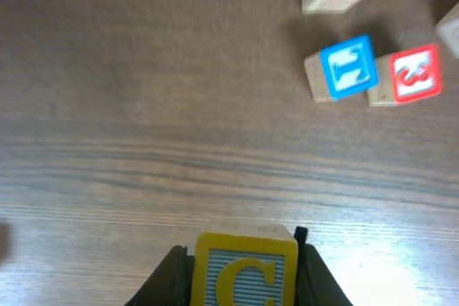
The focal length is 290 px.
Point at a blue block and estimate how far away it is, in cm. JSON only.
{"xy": [348, 58], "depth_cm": 16.9}
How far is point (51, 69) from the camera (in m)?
0.189
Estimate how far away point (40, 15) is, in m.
0.183
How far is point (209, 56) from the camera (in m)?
0.194
